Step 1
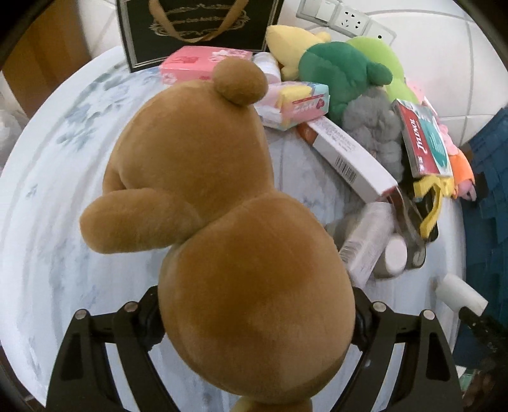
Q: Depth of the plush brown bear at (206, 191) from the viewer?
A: about 7.3 cm
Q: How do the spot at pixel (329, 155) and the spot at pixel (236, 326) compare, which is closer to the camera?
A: the spot at pixel (236, 326)
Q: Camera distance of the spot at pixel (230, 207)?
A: about 7.8 cm
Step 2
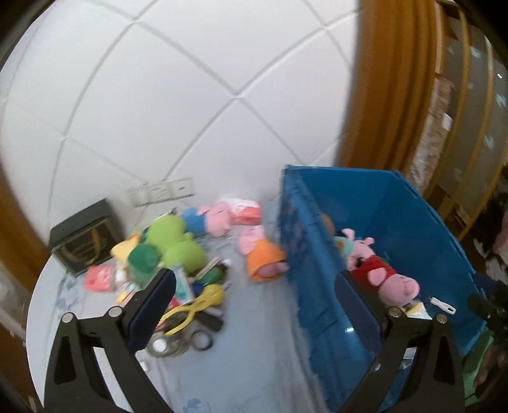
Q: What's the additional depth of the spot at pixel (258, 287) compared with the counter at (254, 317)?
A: about 7.3 cm
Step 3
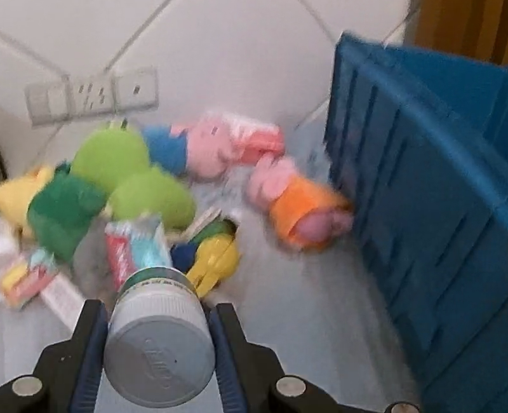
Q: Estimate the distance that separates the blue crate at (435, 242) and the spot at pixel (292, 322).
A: about 23.2 cm
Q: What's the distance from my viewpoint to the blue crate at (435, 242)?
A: about 36.9 cm
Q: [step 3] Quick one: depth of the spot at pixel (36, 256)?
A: about 45.7 cm
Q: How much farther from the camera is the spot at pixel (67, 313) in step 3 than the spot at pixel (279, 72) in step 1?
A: 20.3 cm
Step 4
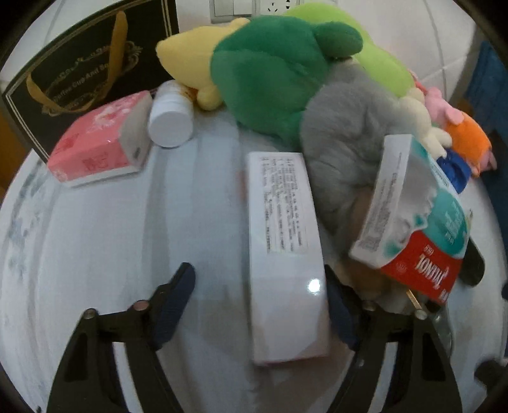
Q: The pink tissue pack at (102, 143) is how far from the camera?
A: about 11.6 cm
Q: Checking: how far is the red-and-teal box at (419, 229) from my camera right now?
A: about 6.8 cm
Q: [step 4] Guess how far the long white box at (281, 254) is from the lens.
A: about 10.3 cm
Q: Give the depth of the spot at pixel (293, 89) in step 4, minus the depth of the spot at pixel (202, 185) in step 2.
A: -58.3 cm
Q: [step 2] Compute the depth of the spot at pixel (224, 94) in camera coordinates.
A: about 51.8 cm
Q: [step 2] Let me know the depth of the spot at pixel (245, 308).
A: about 49.8 cm
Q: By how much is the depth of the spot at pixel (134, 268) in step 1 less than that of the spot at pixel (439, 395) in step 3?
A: 19.9 cm
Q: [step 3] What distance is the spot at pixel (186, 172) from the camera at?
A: about 70.7 cm
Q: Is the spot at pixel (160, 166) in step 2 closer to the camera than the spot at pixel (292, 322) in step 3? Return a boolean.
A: false
